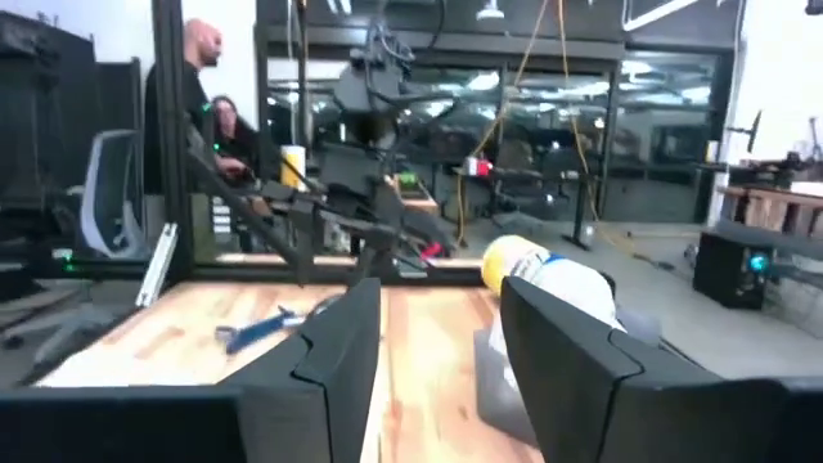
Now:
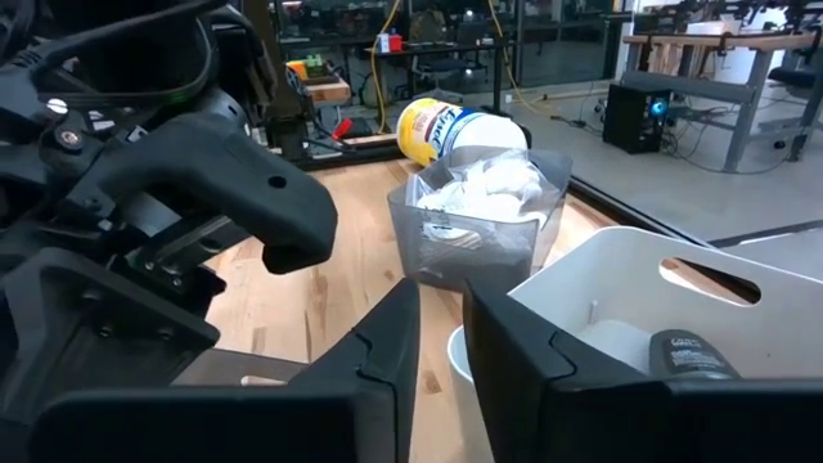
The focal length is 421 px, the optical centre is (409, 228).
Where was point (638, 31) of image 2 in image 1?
[734, 182]
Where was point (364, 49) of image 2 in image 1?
[452, 168]
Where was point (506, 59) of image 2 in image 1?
[589, 193]
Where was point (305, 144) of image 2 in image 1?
[395, 261]
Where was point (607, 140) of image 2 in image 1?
[698, 289]
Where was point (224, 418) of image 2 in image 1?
on the gripper
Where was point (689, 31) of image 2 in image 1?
[794, 189]
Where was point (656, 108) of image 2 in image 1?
[756, 263]
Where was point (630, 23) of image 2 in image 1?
[725, 174]
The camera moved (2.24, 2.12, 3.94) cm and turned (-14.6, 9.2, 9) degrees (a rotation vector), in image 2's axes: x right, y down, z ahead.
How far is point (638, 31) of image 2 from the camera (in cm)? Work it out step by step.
Match in image 1: (734, 182)
Lens distortion: small
Without the rotation = (734, 182) rotated by (14.6, -9.2, -9) degrees = (638, 34)
Parallax in y = 34 − 31 = 3 px, too small to triangulate
Estimated depth ≈ 355.6 cm
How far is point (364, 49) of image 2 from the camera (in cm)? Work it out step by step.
Match in image 1: (452, 168)
Lens distortion: small
Without the rotation = (452, 168) rotated by (14.6, -9.2, -9) degrees = (365, 51)
Parallax in y = 51 − 49 = 2 px, too small to triangulate
Estimated depth ≈ 414.7 cm
